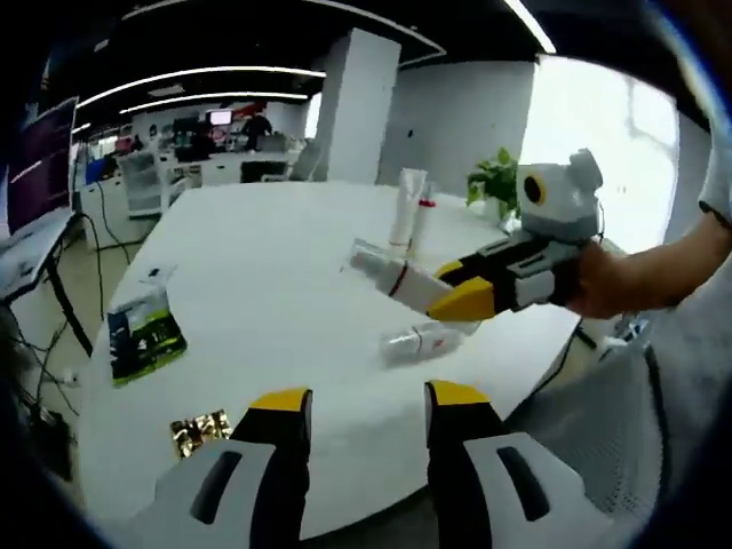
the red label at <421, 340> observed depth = 27 centimeters.
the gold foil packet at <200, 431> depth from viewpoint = 14 centimeters.
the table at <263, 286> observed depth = 34 centimeters.
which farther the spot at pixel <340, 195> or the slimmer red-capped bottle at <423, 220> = The spot at pixel <340, 195>.
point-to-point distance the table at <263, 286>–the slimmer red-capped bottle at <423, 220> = 32 centimeters.
